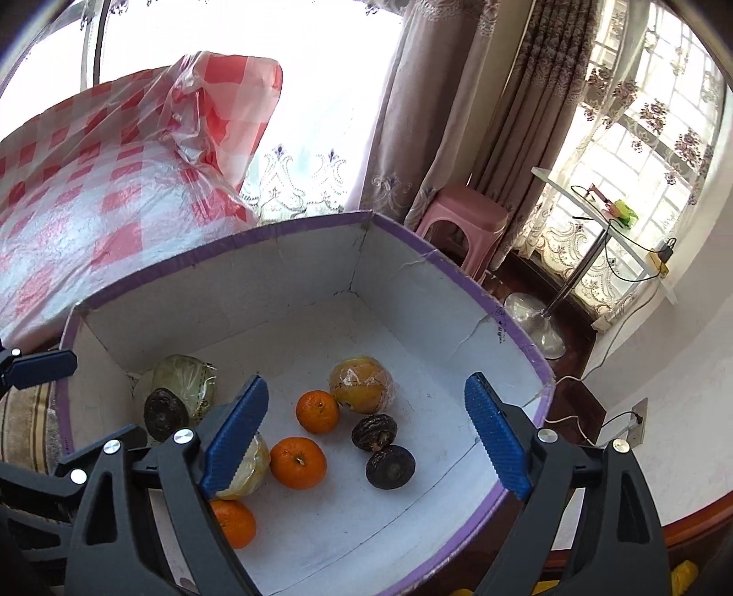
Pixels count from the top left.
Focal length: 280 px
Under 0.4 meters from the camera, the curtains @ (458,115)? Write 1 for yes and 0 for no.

0

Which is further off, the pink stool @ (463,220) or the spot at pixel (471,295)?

the pink stool @ (463,220)

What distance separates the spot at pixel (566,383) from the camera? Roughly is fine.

106 centimeters

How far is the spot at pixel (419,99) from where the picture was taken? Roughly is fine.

72 centimeters

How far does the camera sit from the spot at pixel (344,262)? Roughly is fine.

31 centimeters

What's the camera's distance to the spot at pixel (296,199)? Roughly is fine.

106 centimeters

